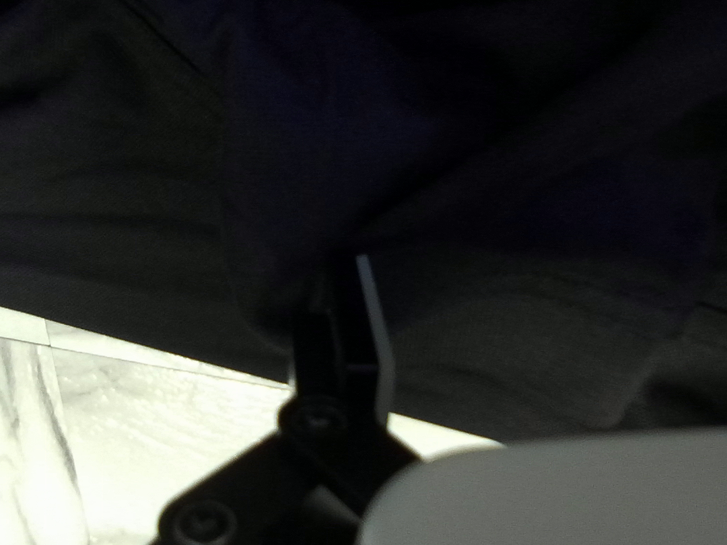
Of point [355, 44] and point [61, 50], nearest the camera position is point [355, 44].
Point [406, 31] has a depth from the camera of 15.5 cm.
Measured point to point, point [550, 328] and point [406, 31] are 7.3 cm apart.
The additional distance from the camera to point [187, 369], beyond point [550, 328], is 5.2 cm.
Measured from the camera, point [703, 197] is 15.9 cm away.
Point [70, 58] is at a depth of 17.7 cm.
Between point [61, 50] and point [187, 369], the distance is 10.1 cm.
